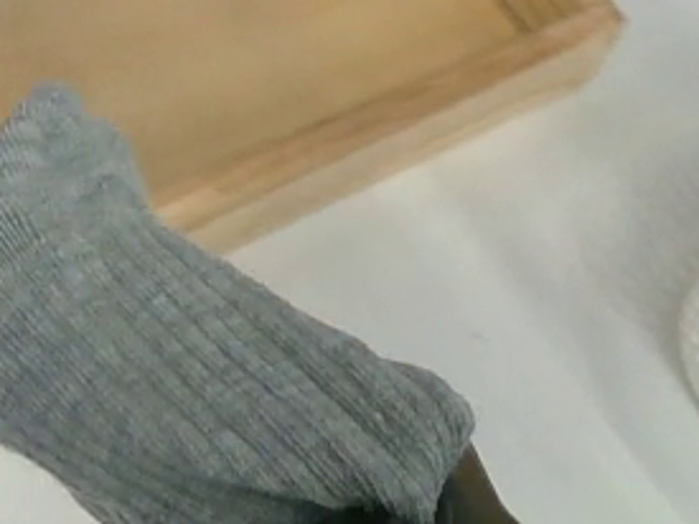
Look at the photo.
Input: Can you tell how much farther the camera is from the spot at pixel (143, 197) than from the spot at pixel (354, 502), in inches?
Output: 1.2 inches behind.
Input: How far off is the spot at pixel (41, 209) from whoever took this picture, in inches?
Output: The spot at pixel (41, 209) sits about 5.3 inches away.
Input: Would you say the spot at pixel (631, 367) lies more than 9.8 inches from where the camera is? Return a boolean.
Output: true
